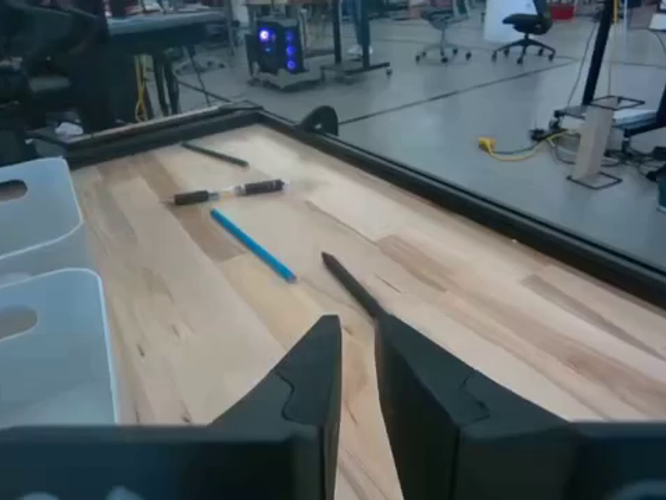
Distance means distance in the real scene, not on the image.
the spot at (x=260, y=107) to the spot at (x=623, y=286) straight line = 61.6 cm
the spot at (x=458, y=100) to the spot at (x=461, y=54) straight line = 191.2 cm
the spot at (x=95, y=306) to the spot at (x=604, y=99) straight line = 338.8 cm
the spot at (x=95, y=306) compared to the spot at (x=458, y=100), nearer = The spot at (x=95, y=306)
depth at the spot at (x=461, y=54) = 552.8 cm
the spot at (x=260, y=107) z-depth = 76.9 cm
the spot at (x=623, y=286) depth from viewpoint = 33.1 cm
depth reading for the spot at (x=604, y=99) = 290.5 cm
